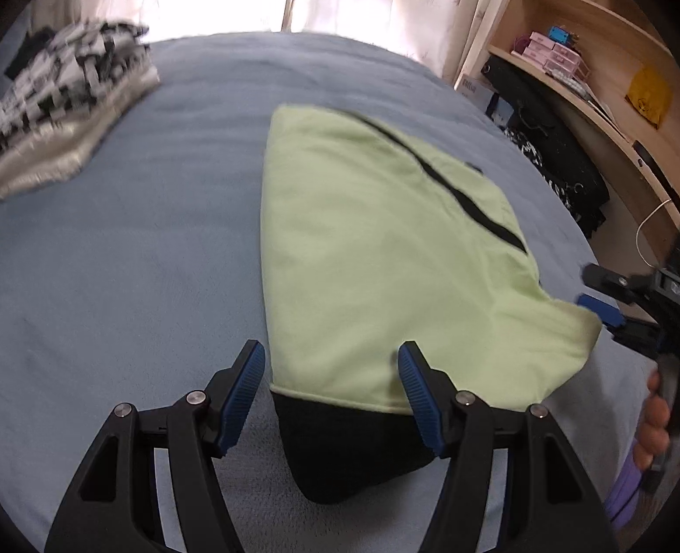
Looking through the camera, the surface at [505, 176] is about 430 millimeters away.
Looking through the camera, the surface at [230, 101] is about 337 millimeters away.
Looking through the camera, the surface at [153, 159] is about 236 millimeters away.
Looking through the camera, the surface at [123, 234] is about 183 millimeters away.
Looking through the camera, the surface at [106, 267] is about 164 millimeters away.
